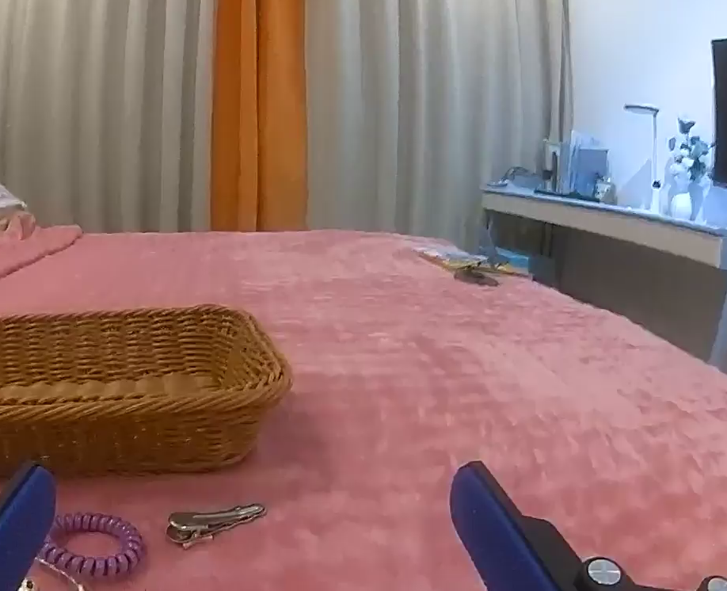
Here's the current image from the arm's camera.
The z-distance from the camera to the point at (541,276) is 7.2 ft.
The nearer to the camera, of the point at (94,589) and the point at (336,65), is the point at (94,589).
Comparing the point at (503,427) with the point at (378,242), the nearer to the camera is the point at (503,427).
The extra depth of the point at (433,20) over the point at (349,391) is 5.6 ft.
